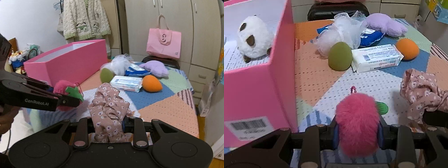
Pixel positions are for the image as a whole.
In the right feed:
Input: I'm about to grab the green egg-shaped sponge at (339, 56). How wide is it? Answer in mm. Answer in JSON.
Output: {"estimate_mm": 40}
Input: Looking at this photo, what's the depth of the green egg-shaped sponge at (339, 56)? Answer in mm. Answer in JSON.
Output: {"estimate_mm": 255}
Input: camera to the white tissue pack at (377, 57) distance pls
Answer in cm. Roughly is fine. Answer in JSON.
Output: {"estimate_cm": 27}
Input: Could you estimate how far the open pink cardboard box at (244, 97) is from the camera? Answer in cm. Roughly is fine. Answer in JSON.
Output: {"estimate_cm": 11}
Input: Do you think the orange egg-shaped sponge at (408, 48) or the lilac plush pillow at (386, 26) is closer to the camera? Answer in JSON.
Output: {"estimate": "orange egg-shaped sponge"}
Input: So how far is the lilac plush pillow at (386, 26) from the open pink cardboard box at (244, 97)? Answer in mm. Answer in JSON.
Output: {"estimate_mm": 322}
